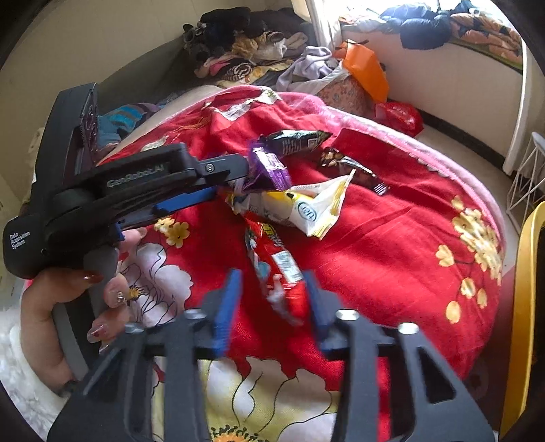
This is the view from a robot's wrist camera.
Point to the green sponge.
No green sponge visible
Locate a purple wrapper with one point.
[269, 166]
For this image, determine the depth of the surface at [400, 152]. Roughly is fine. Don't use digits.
Eighteen centimetres
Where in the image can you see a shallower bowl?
Not found
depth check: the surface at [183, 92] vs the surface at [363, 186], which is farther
The surface at [183, 92]
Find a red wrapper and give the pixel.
[275, 265]
